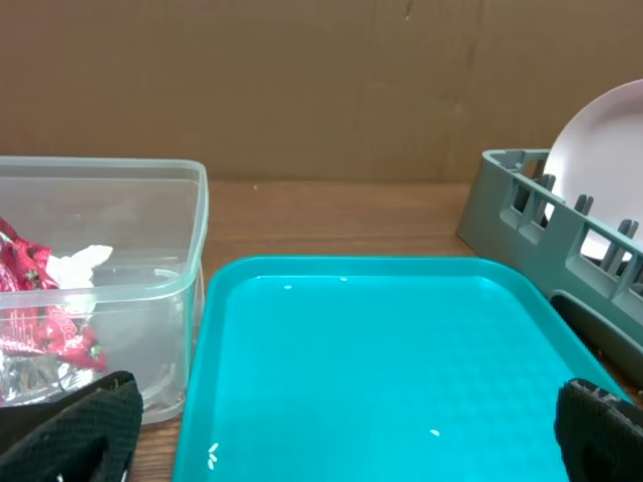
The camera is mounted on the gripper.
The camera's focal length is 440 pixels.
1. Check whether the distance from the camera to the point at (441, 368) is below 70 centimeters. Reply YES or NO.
YES
